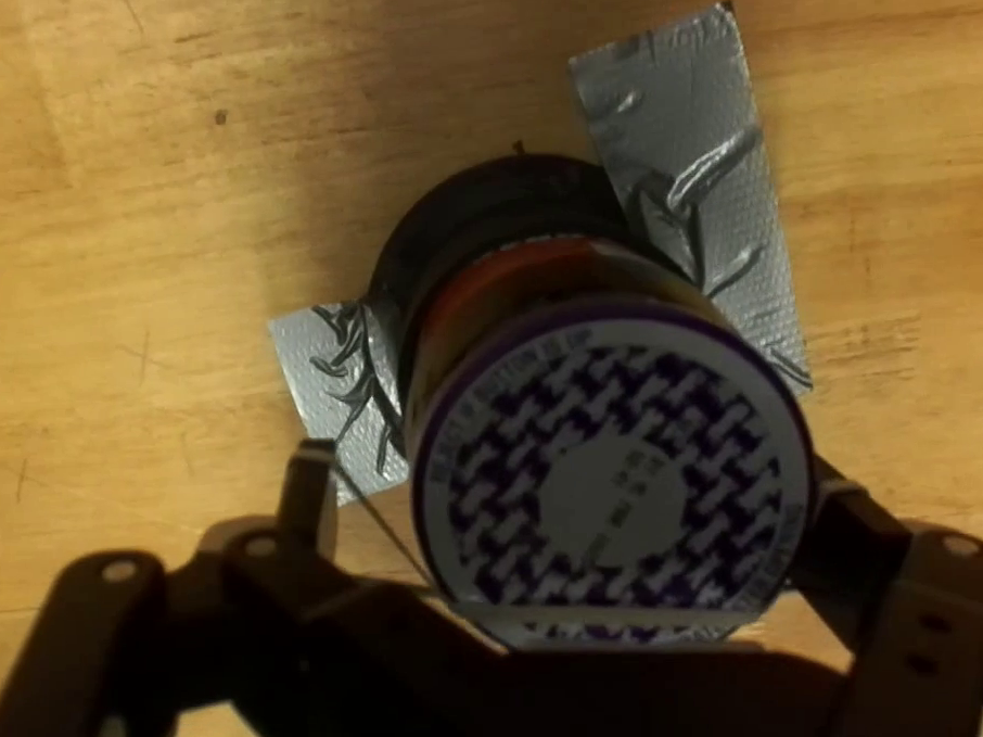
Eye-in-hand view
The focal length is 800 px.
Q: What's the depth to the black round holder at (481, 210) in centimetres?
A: 23.6
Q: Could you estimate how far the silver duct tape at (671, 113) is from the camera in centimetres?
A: 24.1
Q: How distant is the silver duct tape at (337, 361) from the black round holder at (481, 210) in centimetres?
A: 7.2
